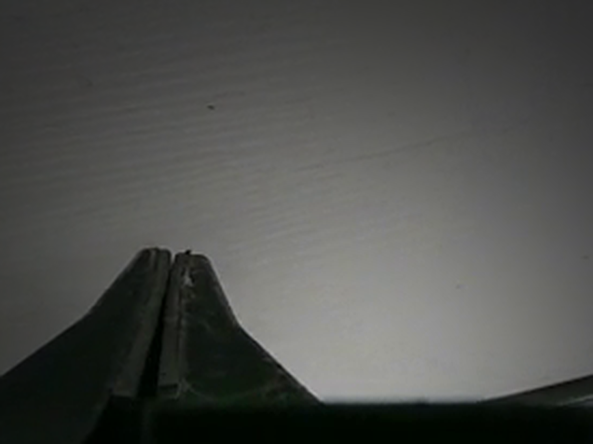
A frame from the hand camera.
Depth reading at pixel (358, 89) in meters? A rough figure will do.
I'd say 0.27 m.
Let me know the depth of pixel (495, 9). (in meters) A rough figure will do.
0.27 m.
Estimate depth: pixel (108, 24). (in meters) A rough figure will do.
Maybe 0.24 m.
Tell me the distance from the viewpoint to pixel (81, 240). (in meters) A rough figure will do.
I'd estimate 0.26 m.
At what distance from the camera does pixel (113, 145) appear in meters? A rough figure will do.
I'd estimate 0.25 m.
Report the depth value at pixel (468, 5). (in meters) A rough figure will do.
The camera is 0.27 m from pixel (468, 5).
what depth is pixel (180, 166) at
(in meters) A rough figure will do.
Close to 0.26 m.
